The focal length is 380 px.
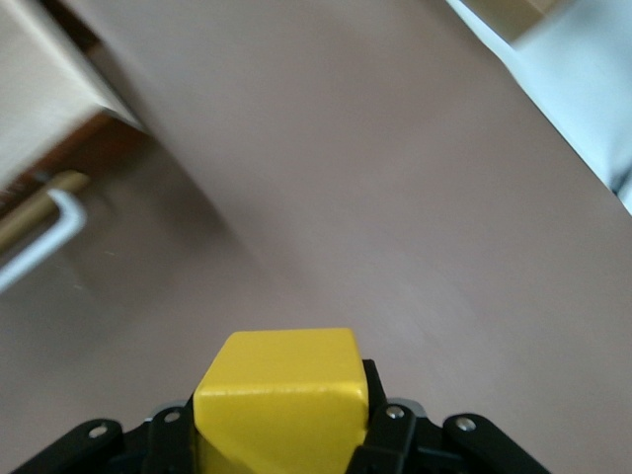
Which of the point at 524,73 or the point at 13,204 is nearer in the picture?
the point at 13,204

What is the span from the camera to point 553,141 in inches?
17.83

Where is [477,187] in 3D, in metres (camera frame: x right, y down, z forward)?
(0.190, -0.061, 0.454)

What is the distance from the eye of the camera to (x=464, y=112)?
0.454 meters

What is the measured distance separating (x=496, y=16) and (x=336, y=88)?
0.198m

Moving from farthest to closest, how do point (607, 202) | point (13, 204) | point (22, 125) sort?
point (607, 202) → point (22, 125) → point (13, 204)

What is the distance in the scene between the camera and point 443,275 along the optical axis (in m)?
0.454

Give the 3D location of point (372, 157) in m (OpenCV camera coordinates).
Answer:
(0.065, -0.096, 0.455)

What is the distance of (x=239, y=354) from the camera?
0.131 metres

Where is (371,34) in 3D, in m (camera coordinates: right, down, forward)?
(0.064, -0.245, 0.455)

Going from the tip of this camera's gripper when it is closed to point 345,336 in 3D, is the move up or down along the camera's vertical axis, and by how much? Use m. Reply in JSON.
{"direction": "up", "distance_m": 0.024}

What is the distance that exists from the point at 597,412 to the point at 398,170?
1.234ft

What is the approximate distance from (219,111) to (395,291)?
30.1 centimetres

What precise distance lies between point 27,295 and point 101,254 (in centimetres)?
10.3

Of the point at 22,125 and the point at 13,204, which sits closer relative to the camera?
the point at 13,204

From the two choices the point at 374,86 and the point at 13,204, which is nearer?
the point at 13,204

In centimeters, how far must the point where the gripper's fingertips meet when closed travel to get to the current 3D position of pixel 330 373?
5.7

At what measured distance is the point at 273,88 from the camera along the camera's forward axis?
17.92 inches

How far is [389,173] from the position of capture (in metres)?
0.455

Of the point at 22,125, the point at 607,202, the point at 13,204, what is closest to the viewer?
the point at 13,204

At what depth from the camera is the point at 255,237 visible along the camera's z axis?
0.455 metres

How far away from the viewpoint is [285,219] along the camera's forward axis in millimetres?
455

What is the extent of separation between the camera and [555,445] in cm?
45.4

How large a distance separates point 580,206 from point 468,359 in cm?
22.7

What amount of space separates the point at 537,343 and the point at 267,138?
406 mm

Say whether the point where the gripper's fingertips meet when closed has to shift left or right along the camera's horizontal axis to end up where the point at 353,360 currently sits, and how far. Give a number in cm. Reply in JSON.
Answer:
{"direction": "right", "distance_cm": 2.2}

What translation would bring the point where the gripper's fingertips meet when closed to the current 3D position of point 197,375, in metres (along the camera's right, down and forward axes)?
(-0.133, 0.104, 0.290)
